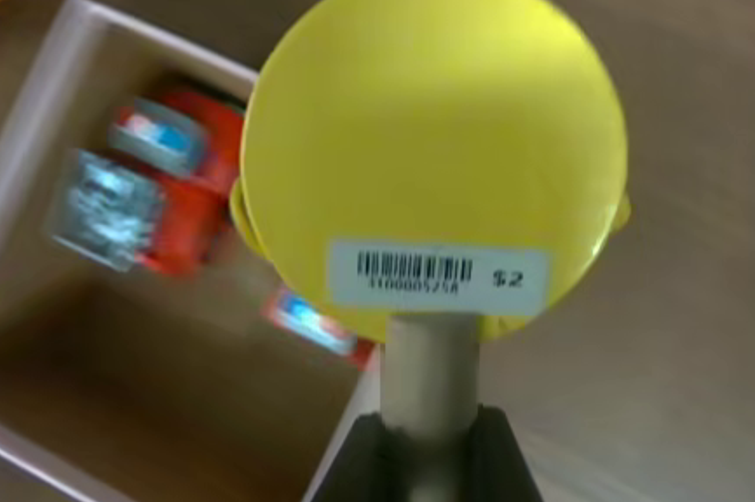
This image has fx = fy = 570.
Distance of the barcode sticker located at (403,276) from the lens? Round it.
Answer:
About 8 centimetres from the camera.
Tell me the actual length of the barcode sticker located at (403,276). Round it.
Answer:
About 3 centimetres.
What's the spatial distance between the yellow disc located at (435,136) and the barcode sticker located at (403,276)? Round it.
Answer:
Around 2 centimetres.
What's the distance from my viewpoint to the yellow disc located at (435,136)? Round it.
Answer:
Its depth is about 7 centimetres.
